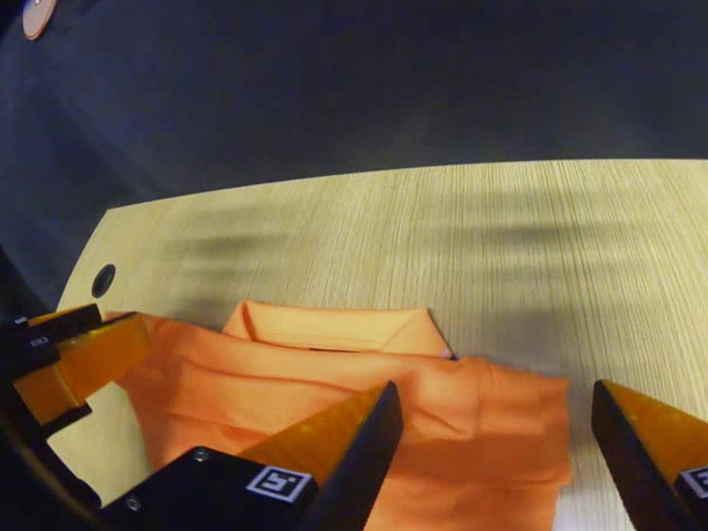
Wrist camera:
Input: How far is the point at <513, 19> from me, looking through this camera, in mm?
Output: 173mm.
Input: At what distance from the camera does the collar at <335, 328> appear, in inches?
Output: 10.2in.
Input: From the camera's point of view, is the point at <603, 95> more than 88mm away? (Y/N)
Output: Y.
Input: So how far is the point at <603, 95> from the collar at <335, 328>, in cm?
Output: 28.0cm.
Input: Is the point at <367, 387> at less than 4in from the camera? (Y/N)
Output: N.
